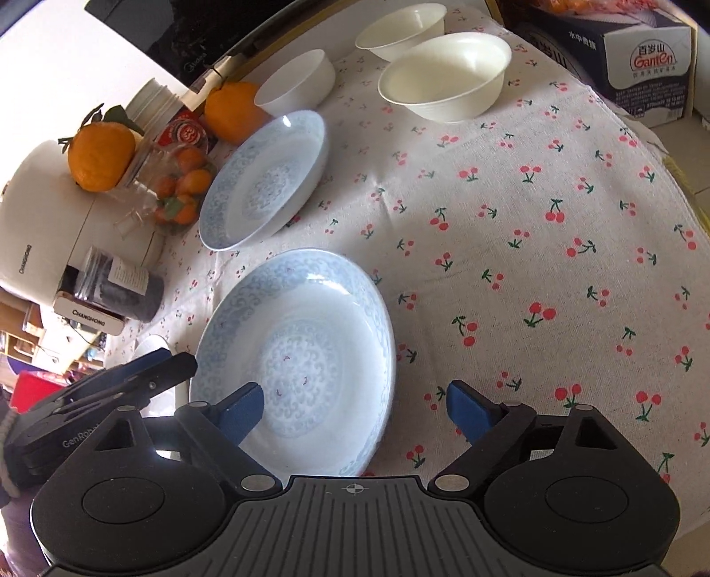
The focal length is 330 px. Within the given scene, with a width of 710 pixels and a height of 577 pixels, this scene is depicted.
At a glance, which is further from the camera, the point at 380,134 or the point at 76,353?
the point at 76,353

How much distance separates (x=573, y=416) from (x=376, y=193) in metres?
0.215

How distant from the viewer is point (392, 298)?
209 millimetres

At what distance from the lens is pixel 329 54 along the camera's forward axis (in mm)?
397

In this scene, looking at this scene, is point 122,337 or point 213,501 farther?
point 122,337

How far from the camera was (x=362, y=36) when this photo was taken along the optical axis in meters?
0.308

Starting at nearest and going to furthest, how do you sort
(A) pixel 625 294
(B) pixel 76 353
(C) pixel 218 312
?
(A) pixel 625 294 → (C) pixel 218 312 → (B) pixel 76 353

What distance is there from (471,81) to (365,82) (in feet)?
0.475

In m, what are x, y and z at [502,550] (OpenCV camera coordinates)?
(0.023, 0.038, 0.037)

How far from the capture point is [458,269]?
192 millimetres

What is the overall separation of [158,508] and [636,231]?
22.9 centimetres

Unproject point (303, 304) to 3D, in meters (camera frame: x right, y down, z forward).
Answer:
(-0.038, -0.001, 0.235)

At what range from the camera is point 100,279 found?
1.072 feet

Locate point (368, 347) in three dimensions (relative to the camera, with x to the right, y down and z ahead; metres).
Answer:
(0.007, 0.024, 0.196)

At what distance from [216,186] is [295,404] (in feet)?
0.954

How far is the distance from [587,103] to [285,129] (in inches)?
12.32

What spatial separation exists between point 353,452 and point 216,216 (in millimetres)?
303

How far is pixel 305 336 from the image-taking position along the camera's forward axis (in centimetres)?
22.7

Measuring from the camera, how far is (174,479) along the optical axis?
0.171 ft

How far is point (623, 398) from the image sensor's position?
0.116 metres

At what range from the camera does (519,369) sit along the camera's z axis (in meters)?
0.153

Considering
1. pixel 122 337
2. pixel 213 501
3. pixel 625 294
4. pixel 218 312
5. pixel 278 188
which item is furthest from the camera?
pixel 122 337

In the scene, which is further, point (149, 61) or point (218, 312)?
point (149, 61)
